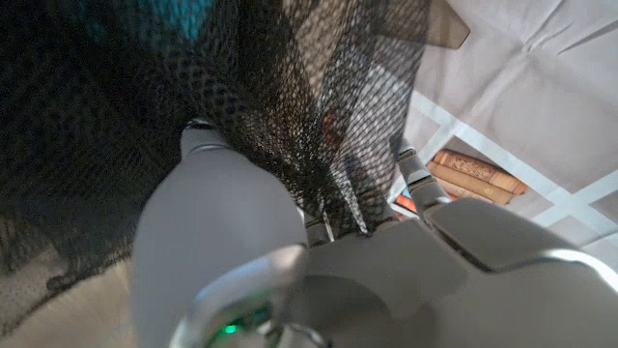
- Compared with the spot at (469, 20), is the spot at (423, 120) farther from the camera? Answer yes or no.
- Yes
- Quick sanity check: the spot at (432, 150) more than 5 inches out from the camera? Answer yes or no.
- Yes
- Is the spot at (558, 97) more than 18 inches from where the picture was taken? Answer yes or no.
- No
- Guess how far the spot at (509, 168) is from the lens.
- 11.0 inches
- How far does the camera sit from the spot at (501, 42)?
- 9.3 inches
